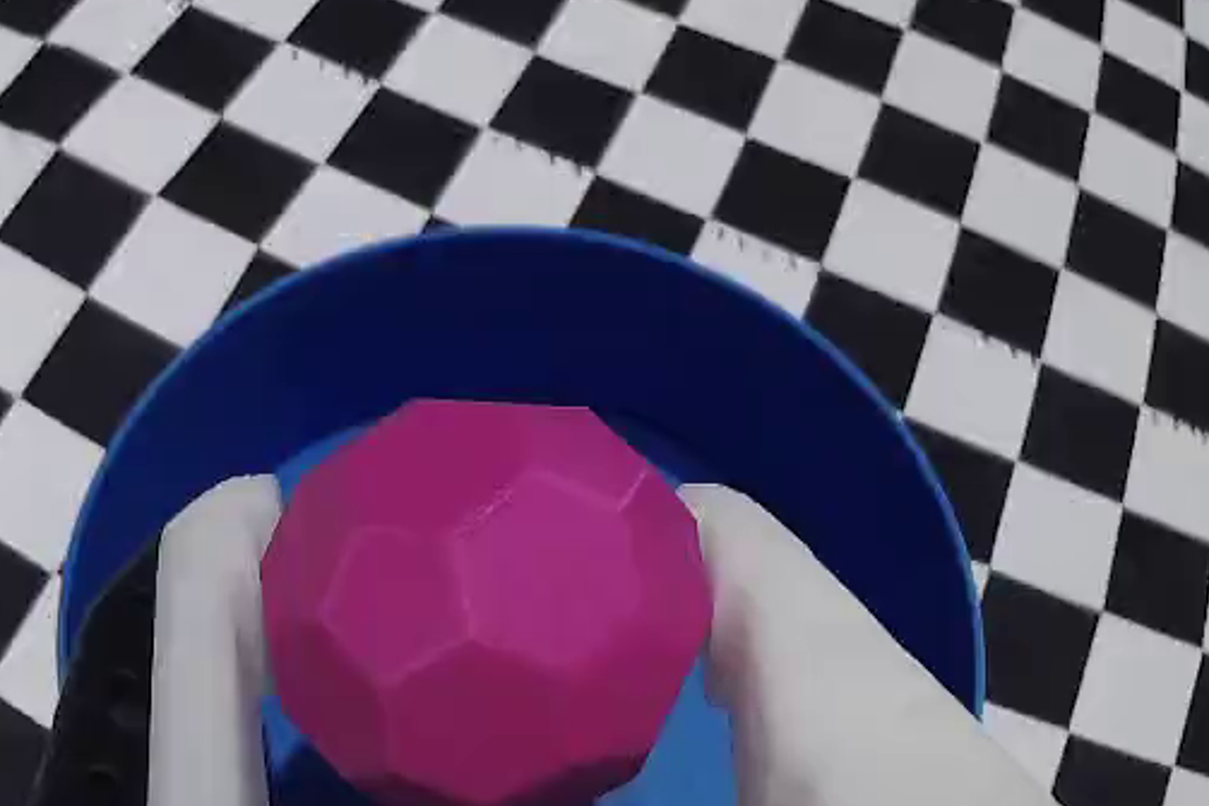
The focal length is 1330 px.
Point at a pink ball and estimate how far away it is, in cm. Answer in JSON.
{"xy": [489, 593], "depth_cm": 9.1}
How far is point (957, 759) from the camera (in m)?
0.077
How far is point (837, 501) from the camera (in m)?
0.165
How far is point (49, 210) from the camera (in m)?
0.198
